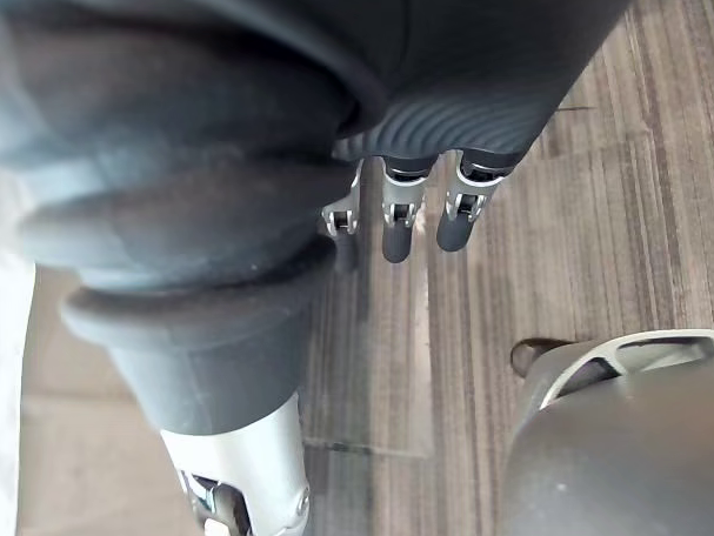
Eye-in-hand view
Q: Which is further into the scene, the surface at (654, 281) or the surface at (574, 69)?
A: the surface at (654, 281)
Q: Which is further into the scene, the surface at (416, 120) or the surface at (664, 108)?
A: the surface at (664, 108)
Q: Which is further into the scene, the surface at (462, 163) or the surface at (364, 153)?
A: the surface at (462, 163)
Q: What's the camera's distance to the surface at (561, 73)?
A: 81 mm
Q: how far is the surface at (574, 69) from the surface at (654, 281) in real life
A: 538 mm
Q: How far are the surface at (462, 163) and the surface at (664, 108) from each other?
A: 586 mm
